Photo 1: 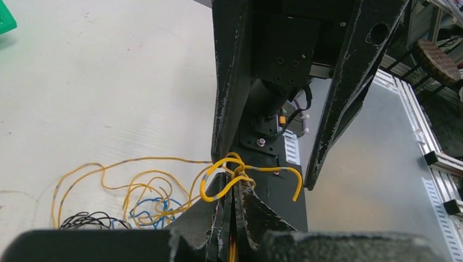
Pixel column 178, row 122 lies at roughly 16.8 inches from the camera.
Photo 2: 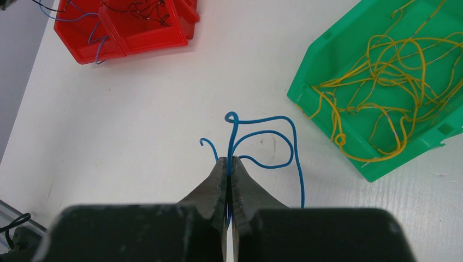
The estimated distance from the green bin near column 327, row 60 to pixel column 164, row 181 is 10.3 inches.
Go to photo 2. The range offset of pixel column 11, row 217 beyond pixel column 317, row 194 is 8.7 inches.
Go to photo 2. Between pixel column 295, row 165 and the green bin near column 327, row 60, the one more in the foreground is the green bin near column 327, row 60.
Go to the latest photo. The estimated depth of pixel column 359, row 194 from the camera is 9.4 inches.
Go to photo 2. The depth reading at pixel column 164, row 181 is 13.3 inches.
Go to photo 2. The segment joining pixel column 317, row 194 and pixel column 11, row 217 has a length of 23.4 inches.
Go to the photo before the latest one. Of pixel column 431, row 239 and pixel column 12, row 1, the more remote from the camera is pixel column 431, row 239.
